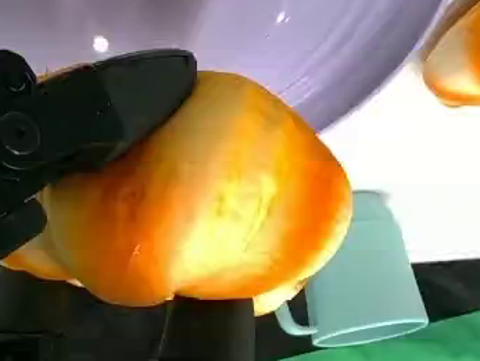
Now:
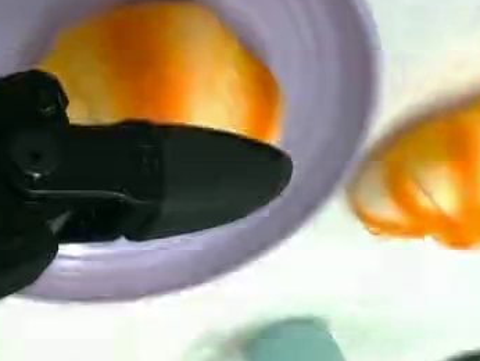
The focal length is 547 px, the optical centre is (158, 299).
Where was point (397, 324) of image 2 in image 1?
[467, 193]
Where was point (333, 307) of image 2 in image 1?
[395, 179]
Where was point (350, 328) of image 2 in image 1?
[413, 199]
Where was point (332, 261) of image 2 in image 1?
[397, 132]
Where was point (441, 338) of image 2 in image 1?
out of view
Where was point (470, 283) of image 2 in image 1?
out of view
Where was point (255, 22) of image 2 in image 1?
out of view
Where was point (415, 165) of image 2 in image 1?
out of view
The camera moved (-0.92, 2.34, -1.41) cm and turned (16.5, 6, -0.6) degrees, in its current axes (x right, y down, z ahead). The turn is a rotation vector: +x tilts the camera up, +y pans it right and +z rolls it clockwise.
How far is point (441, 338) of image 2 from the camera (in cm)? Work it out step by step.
In image 1: out of view, so can't triangulate
Depth: about 48.8 cm
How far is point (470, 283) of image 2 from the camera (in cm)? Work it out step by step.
In image 1: out of view, so can't triangulate
Depth: about 40.6 cm
